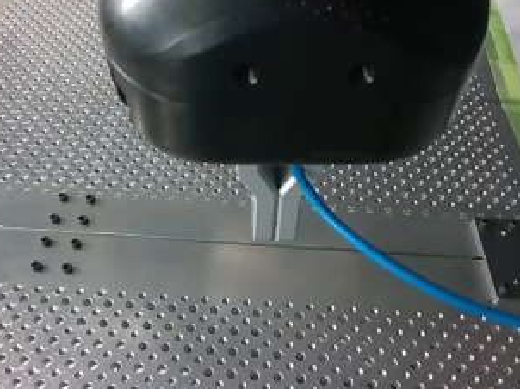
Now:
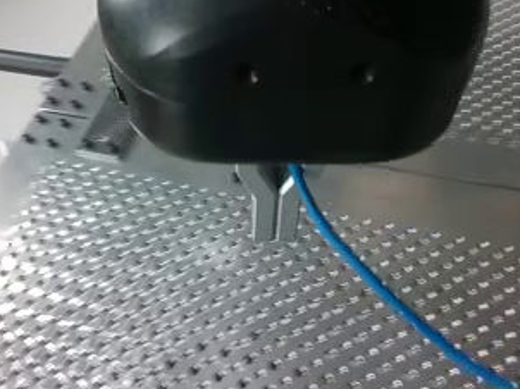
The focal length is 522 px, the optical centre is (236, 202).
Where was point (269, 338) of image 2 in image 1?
out of view
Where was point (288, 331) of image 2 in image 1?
out of view
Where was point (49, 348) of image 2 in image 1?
out of view
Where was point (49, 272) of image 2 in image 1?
out of view
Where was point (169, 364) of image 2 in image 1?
out of view
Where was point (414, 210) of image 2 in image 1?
[210, 280]
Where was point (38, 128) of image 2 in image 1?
out of view
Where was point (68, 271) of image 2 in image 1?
out of view
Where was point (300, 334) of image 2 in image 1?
out of view
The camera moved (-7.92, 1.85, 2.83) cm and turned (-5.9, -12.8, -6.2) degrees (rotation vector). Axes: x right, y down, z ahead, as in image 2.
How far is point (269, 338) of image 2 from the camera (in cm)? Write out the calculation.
Match in image 1: out of view, so can't triangulate
Depth by eye ≈ 42.3 cm
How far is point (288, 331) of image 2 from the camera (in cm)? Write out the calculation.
Match in image 1: out of view, so can't triangulate
Depth by eye ≈ 42.6 cm
